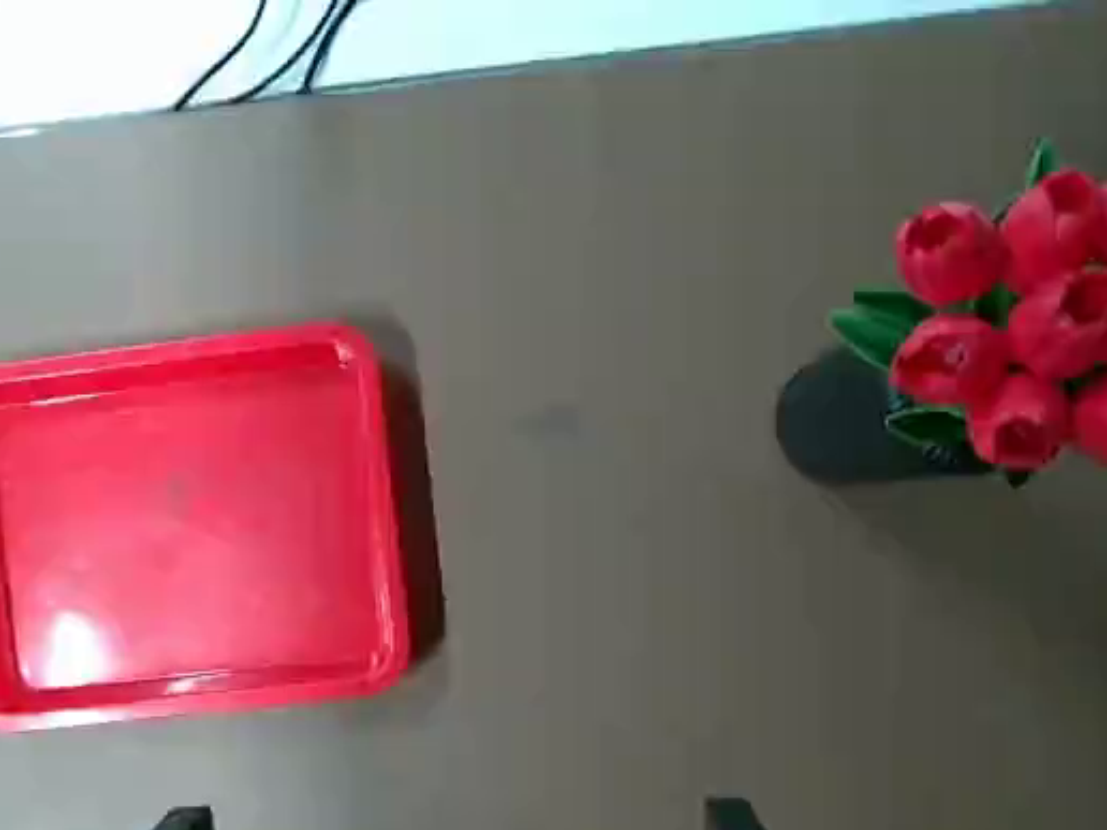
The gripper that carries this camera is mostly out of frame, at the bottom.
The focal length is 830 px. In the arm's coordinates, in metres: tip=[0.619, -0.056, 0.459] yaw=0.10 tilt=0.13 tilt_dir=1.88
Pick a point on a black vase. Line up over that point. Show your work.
Black vase: at (833, 406)
Spot straight below the gripper: (521, 600)
Gap right in the picture ≈ 0.188 m
Gap up in the picture ≈ 0.123 m
Picture right, in the arm's axes = (cos(yaw), sin(yaw)) = (cos(0.10), sin(0.10)) = (0.995, 0.100)
Picture up, in the arm's axes = (-sin(yaw), cos(yaw)) = (-0.100, 0.995)
Move = gap right * picture right + gap up * picture up = 0.188 * (0.995, 0.100) + 0.123 * (-0.100, 0.995) = (0.175, 0.141) m
Target = tip + move = (0.619, -0.056) + (0.175, 0.141) = (0.794, 0.085) m
Distance to move = sqrt(0.175^2 + 0.141^2) = 0.225 m
Lined up before moving (within 0.02 m)? 0.225 >= 0.02, so no
